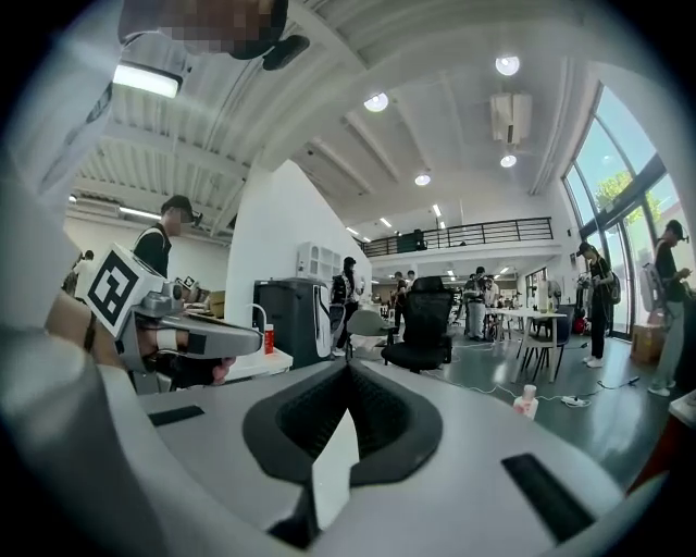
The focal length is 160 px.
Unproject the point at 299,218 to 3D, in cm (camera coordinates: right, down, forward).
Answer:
(-92.2, -113.6, 286.0)

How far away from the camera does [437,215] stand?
6476 mm

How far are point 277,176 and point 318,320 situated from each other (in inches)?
98.27

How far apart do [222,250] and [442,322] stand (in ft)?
15.08

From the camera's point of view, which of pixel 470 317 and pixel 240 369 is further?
pixel 470 317

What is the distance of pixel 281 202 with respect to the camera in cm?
250.6

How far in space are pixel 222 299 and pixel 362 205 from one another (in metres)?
6.66

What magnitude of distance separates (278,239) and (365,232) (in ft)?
20.18

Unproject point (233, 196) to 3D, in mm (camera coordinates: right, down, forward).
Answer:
(-1733, -1242, 2000)

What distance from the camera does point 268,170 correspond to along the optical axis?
62.64 inches

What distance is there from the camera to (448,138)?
11.847 feet

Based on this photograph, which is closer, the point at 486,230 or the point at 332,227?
the point at 332,227

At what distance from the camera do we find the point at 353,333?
5.407 feet

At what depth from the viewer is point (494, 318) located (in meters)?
3.20

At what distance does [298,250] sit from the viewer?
2.85 metres

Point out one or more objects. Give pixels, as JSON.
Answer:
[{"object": "small bottle", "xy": [525, 403]}]

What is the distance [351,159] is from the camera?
4986 millimetres

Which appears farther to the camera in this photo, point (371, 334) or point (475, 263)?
point (475, 263)
